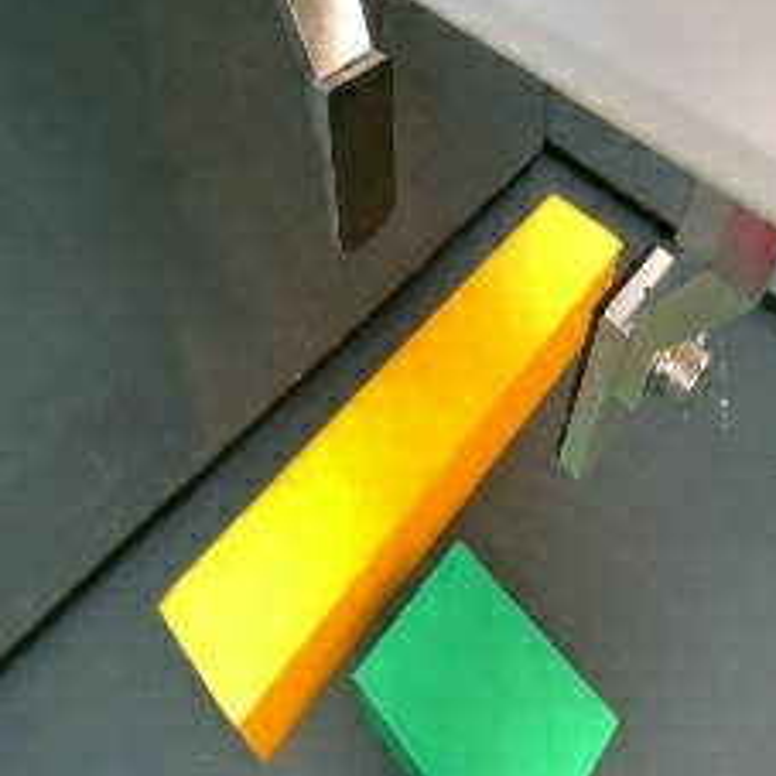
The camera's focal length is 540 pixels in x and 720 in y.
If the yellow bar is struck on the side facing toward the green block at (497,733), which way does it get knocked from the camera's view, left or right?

Left

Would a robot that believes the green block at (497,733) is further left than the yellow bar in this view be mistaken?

Yes

